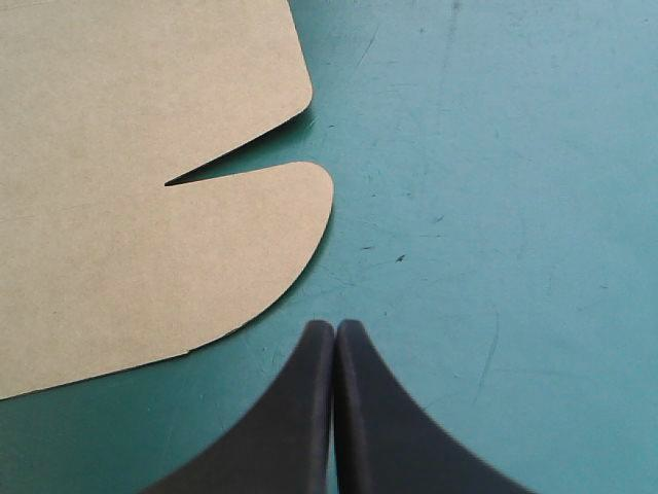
The separation between the fingertips and the narrow notch near (207, 178) measures twenty centimetres.
